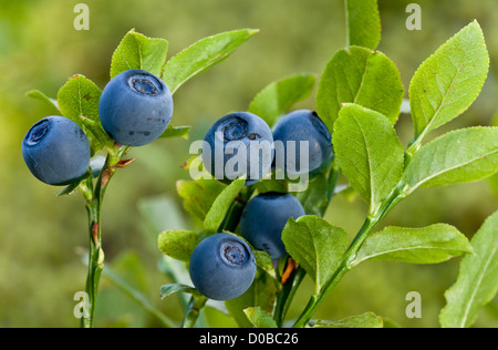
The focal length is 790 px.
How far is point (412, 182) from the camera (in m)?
0.088
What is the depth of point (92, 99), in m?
0.085
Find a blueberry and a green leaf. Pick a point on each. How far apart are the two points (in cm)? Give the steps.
Blueberry: at (135, 107), depth: about 8.2 cm
Green leaf: at (414, 245), depth: about 8.7 cm
Offset in the image plane: about 3.3 cm
Depth offset = 8.7 - 8.2 = 0.5 cm
Total distance = sqrt(offset in the image plane^2 + depth offset^2) = sqrt(3.3^2 + 0.5^2) = 3.3 cm
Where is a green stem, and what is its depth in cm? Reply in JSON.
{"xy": [95, 229], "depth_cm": 8.5}
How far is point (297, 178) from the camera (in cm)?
9.4
